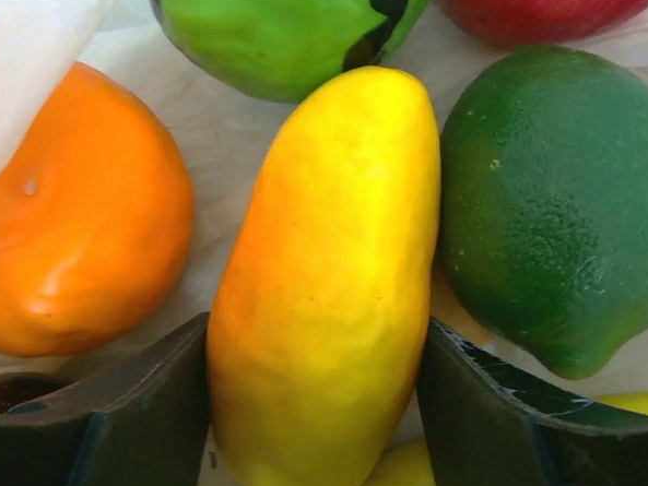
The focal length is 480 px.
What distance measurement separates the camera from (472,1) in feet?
0.427

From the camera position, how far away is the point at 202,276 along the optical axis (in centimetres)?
16.0

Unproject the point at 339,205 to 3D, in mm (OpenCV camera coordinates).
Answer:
(3, -8, 98)

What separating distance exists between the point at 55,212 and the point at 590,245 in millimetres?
123

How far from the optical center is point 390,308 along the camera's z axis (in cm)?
10.0

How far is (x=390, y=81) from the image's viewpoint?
0.355 feet

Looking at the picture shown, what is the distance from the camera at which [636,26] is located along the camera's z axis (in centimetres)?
16.3

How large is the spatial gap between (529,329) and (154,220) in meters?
0.097

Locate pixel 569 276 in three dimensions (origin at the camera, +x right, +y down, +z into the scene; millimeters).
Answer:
(53, 7, 102)

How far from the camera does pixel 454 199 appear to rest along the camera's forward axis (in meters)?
0.115

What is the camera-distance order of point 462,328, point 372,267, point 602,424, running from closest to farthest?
point 602,424
point 372,267
point 462,328

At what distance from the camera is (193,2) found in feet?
0.335

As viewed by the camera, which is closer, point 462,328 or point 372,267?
point 372,267

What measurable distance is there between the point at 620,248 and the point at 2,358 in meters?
0.185

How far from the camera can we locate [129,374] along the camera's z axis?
9.2 centimetres

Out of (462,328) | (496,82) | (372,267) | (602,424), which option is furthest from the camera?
(462,328)

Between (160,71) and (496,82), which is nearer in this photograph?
(496,82)

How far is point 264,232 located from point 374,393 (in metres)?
0.043

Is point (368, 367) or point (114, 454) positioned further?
point (368, 367)

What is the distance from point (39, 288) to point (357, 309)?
0.253 ft

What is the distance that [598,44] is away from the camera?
0.535 ft

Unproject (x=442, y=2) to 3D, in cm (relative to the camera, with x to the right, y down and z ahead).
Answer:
(3.5, -7.1, 14.0)

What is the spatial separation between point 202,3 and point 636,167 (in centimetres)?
10.0
